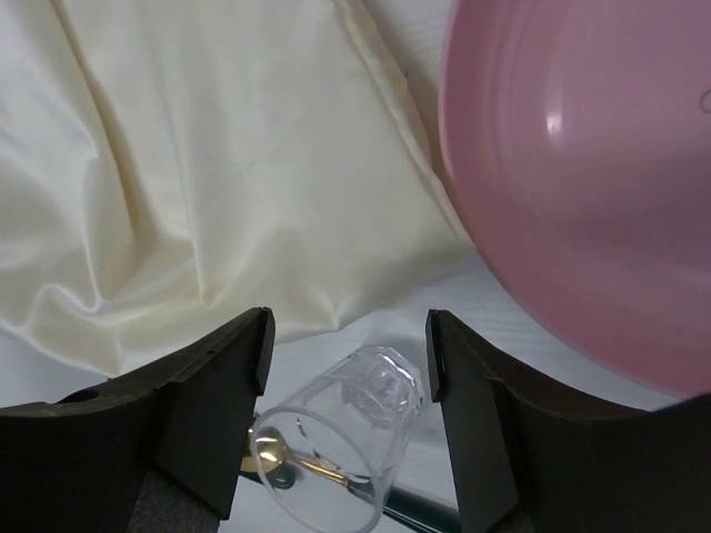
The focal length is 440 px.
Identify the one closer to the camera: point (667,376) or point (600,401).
That's point (600,401).

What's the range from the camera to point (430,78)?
Looks like 6.7 inches.

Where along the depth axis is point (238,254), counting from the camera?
Looks like 9.5 inches.

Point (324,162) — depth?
Close to 8.0 inches.

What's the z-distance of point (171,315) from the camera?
Around 10.4 inches.

